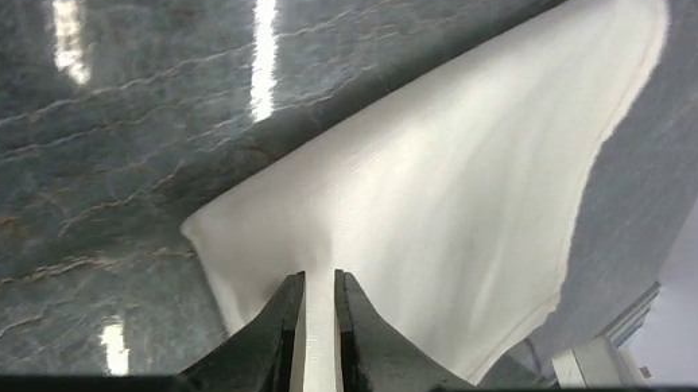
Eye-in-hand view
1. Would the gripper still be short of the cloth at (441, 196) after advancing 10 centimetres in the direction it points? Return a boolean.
False
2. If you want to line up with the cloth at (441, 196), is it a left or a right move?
Right
